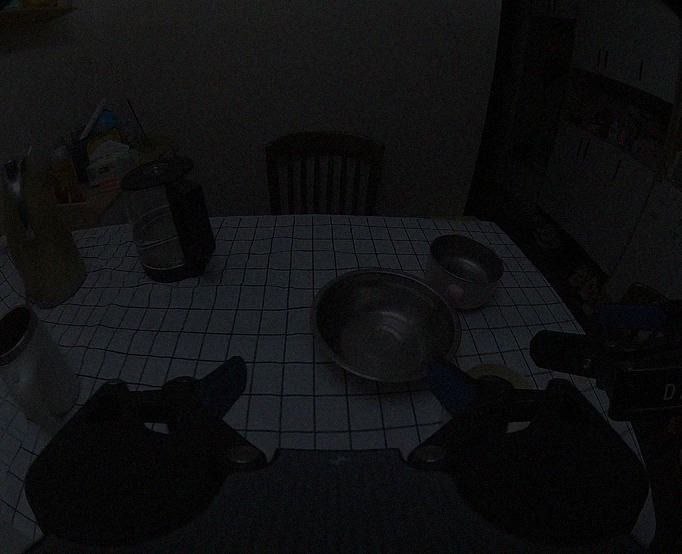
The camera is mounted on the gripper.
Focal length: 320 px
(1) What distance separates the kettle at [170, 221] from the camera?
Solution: 432 mm
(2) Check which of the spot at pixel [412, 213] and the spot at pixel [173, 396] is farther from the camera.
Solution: The spot at pixel [412, 213]
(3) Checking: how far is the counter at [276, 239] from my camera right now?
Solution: 594 mm
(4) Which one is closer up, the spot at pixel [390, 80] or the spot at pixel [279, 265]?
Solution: The spot at pixel [279, 265]
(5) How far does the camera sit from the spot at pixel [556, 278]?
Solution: 1805 mm
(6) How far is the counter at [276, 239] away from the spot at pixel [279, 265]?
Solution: 80 mm
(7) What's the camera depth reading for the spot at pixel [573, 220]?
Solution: 1869 mm
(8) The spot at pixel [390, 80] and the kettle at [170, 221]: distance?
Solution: 990 mm
